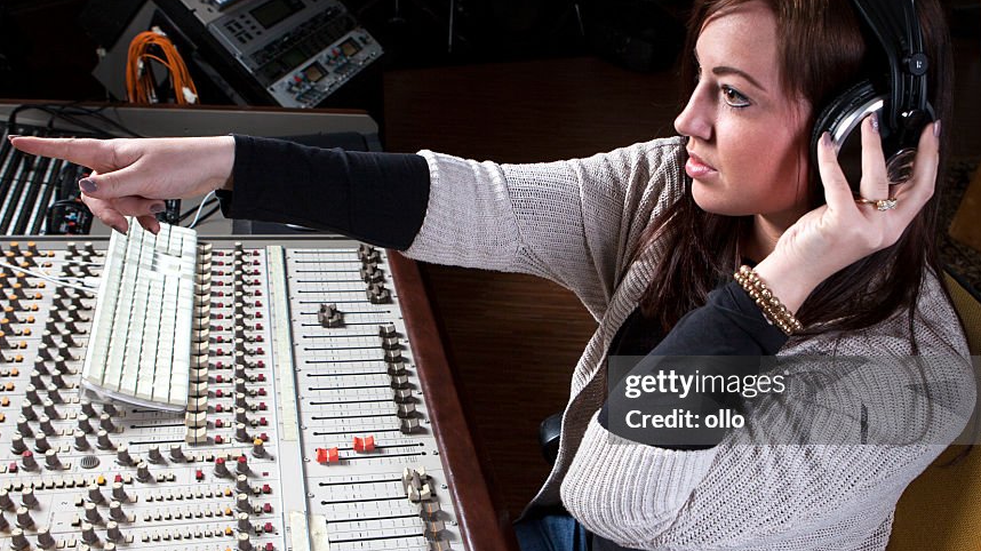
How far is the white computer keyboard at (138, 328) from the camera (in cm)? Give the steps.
Edges: (166, 223), (145, 408)
Actual size ≈ 22.7 cm
Size in the image = √((166 - 145)² + (408 - 223)²) = 186 px
Focal length ≈ 980 px
Depth = focal length × actual size / size in the image = 980 × 22.7 / 186 = 119.6 cm
